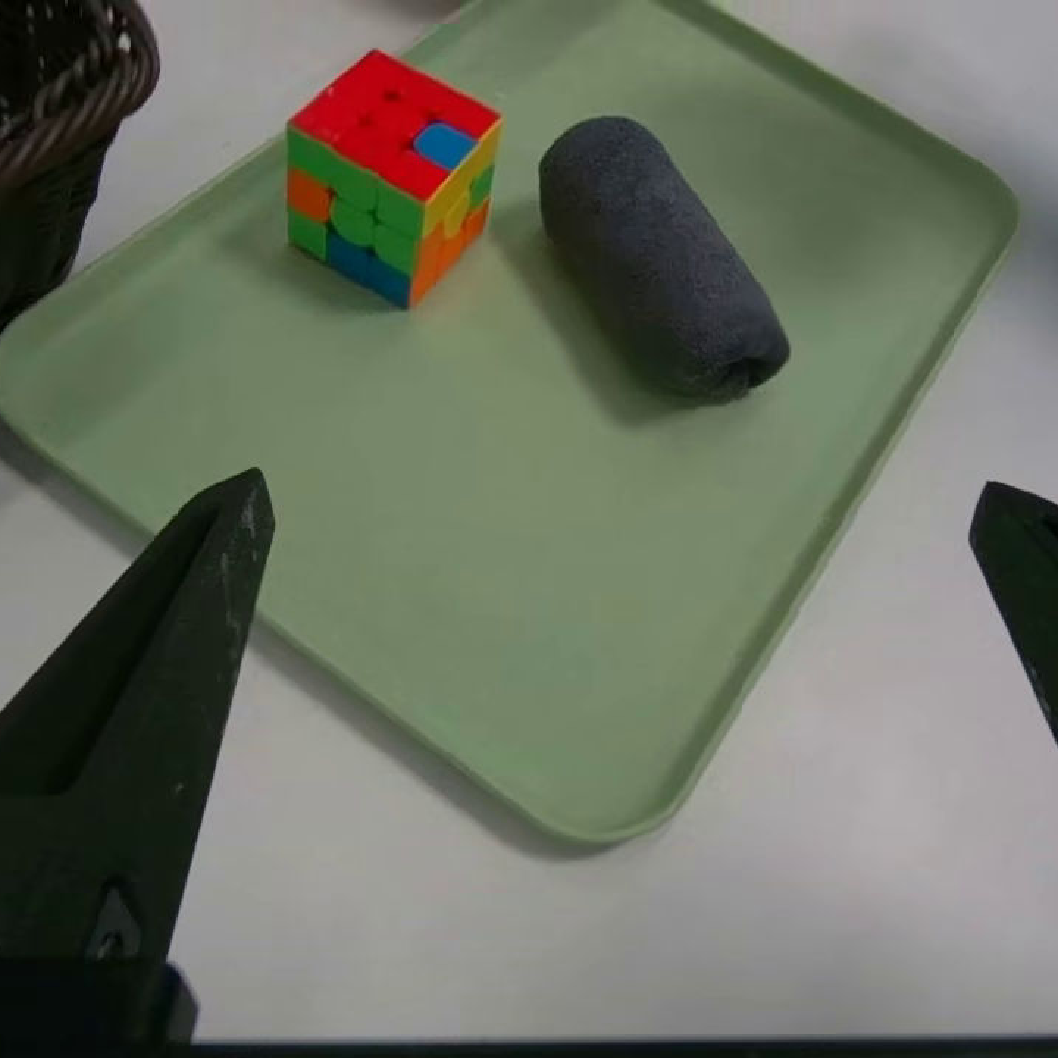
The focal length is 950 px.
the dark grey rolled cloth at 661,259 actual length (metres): 0.120
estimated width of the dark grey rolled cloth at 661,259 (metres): 0.056
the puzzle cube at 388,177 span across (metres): 0.083
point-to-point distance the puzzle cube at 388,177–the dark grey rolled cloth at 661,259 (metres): 0.098
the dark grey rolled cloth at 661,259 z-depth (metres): 0.335
